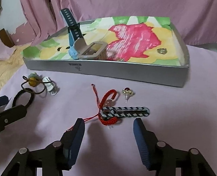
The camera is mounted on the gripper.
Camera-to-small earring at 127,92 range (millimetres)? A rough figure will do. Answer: 152 mm
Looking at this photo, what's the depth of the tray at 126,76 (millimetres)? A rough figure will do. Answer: 168 mm
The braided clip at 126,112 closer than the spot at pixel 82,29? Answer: yes
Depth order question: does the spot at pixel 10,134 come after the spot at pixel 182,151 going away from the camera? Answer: yes
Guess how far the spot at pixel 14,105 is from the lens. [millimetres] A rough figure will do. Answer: 172 mm
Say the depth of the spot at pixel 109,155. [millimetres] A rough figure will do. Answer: 107 mm
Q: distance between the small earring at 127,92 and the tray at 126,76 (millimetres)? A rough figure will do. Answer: 28 mm
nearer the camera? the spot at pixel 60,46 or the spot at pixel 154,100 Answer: the spot at pixel 154,100
